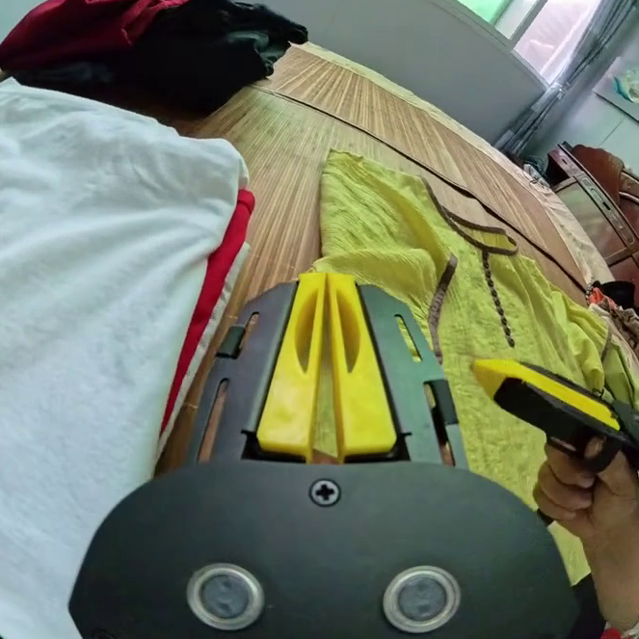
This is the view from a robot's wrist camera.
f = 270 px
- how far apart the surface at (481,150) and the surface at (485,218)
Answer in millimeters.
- About 924 mm.
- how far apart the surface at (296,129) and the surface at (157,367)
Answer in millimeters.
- About 480 mm.
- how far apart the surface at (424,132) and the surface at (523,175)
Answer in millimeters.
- About 1232 mm.
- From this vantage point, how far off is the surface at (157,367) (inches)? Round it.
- About 5 in from the camera.
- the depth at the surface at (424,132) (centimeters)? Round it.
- 78 cm or so.
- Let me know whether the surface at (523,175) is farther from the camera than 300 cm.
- No
